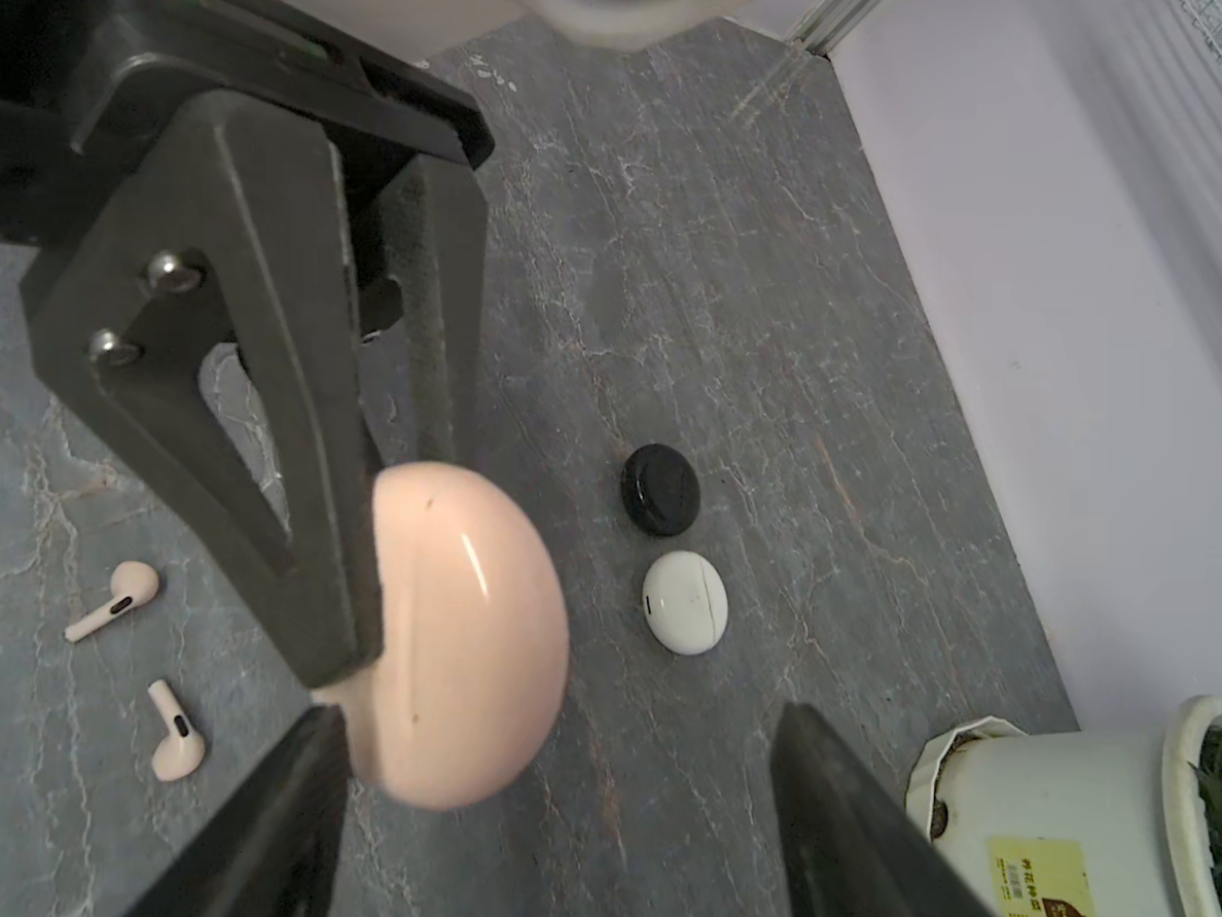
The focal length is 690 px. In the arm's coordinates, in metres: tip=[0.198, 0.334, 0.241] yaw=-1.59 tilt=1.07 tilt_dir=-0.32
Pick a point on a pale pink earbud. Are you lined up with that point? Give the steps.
Pale pink earbud: pixel (180, 751)
Where the gripper would land, going straight down: (538, 752)
Offset right in the picture ≈ -0.036 m
Offset up in the picture ≈ 0.006 m
Picture right, in the arm's axes = (cos(yaw), sin(yaw)) = (cos(-1.59), sin(-1.59)) = (-0.019, -1.000)
Picture up, in the arm's axes = (-sin(yaw), cos(yaw)) = (1.000, -0.019)
Move = offset right · picture right + offset up · picture up = -0.036 · (-0.019, -1.000) + 0.006 · (1.000, -0.019) = (0.007, 0.036) m
Goal = tip + move = (0.198, 0.334) + (0.007, 0.036) = (0.205, 0.370) m
Length of the move = √(0.007² + 0.036²) = 0.037 m
Lined up (within 0.02 m)? 0.037 ≥ 0.02, so no
